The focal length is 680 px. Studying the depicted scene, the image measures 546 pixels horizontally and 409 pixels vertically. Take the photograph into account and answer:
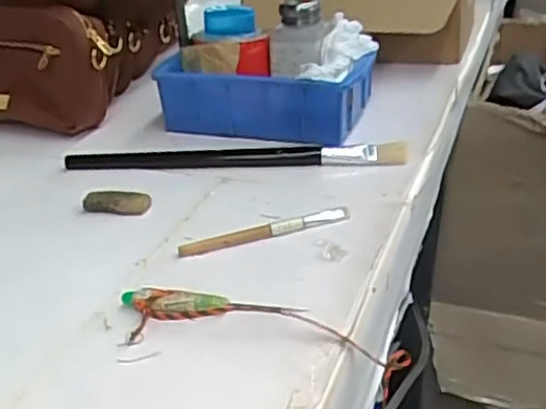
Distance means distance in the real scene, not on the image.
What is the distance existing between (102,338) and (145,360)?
3.5cm

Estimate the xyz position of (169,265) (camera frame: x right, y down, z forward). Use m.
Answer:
(-0.073, 0.043, 0.483)

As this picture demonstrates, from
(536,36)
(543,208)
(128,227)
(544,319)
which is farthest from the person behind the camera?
(536,36)

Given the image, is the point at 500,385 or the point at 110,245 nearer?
the point at 110,245

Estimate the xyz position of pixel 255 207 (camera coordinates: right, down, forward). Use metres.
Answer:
(-0.014, 0.002, 0.538)

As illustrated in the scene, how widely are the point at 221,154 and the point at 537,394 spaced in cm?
67.5

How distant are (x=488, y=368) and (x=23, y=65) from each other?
77.1 cm

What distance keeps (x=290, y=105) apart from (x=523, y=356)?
24.00 inches

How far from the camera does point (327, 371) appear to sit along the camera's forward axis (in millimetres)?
375

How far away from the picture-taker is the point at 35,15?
65.9 centimetres

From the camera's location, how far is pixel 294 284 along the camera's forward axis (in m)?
0.450

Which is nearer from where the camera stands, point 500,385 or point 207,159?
point 207,159

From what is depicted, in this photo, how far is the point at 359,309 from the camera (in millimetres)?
424

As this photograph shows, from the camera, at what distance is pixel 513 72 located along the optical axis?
113.0 centimetres

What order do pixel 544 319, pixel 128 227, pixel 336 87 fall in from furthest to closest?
pixel 544 319
pixel 336 87
pixel 128 227

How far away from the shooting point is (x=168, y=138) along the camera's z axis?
0.651 meters

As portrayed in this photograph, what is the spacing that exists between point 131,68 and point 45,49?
18.5 centimetres

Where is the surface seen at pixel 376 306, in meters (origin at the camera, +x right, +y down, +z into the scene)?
(0.067, 0.066, 0.441)

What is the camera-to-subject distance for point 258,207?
536 mm

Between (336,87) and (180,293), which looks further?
(336,87)

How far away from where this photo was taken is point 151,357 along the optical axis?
0.397 meters

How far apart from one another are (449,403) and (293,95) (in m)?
0.642

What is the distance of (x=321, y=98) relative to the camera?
0.618 metres
